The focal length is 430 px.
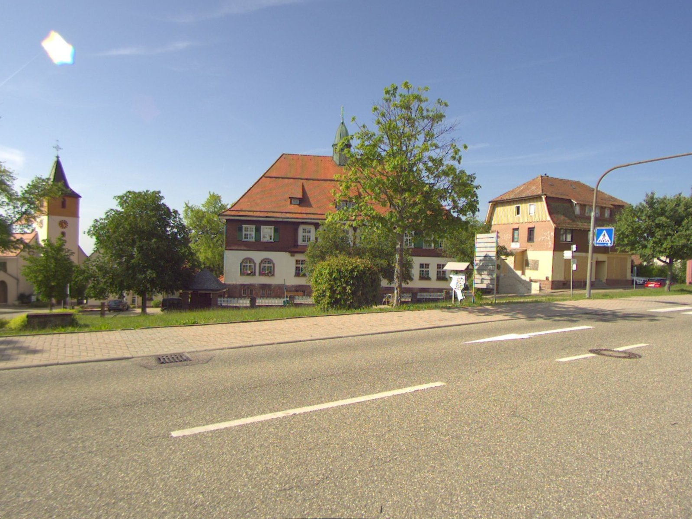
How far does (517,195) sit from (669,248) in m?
29.2

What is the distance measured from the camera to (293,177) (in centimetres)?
5191

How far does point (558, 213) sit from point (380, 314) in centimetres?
4731

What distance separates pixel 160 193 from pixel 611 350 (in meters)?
39.8

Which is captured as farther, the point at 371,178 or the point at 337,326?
the point at 371,178

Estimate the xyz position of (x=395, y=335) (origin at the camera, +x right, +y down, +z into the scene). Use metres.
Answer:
(1.00, 1.52, 8.84)

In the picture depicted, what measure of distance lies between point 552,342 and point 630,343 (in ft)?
5.04

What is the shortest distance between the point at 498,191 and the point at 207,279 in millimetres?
40038

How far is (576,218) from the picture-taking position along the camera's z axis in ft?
172

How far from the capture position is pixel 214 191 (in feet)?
218

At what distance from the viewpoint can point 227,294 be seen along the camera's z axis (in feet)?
130

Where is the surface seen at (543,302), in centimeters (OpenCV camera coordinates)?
(727, 154, 1609)

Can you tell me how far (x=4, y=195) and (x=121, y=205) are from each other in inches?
355

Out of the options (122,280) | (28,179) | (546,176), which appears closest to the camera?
(28,179)

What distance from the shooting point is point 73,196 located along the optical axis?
74393mm

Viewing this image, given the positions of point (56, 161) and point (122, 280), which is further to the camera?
point (56, 161)

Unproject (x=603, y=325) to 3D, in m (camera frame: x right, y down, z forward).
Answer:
(6.33, 1.57, 10.75)

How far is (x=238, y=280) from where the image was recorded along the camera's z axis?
47.5 m

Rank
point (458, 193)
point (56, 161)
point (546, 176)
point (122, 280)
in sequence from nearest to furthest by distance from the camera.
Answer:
point (458, 193)
point (122, 280)
point (546, 176)
point (56, 161)

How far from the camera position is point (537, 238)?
173 ft

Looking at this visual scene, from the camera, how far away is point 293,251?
159 feet

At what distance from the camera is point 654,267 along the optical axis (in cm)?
6000

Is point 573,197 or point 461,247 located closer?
point 461,247
